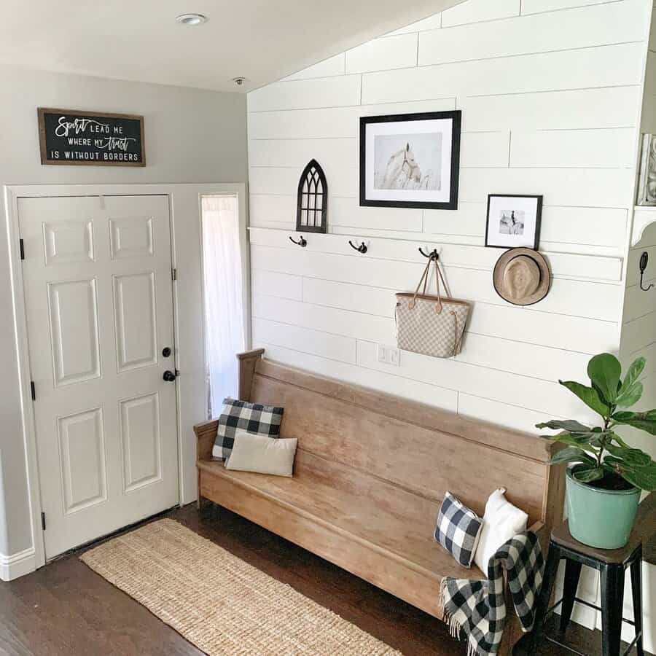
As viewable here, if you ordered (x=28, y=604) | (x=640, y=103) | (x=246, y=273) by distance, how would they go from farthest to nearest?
(x=246, y=273), (x=28, y=604), (x=640, y=103)

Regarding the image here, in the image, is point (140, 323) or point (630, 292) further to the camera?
point (140, 323)

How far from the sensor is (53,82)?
3.18 metres

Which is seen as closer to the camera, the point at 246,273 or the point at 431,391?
the point at 431,391

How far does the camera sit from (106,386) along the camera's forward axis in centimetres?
361

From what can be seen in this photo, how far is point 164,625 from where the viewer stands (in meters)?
3.00

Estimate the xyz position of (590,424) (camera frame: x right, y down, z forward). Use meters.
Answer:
(1.08, 0.40, 2.82)

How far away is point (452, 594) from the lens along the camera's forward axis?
2627 millimetres

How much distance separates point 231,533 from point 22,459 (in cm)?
115

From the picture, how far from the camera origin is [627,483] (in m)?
2.51

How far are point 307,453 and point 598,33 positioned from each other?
242 cm

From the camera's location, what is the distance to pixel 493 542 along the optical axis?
2.78 meters

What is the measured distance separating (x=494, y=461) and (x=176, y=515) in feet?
6.32

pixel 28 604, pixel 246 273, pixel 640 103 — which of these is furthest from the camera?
pixel 246 273

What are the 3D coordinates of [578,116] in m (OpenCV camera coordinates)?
(0.98, -0.83, 2.70)

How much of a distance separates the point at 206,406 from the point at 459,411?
1596 millimetres

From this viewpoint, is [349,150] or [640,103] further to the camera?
[349,150]

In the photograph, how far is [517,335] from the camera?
3.00 m

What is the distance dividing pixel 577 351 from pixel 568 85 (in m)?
1.06

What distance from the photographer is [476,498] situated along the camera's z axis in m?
3.08

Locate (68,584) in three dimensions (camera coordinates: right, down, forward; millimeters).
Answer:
(-1247, 1237, 3309)

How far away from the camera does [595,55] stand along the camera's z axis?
2.62 metres

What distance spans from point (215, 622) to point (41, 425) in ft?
4.19
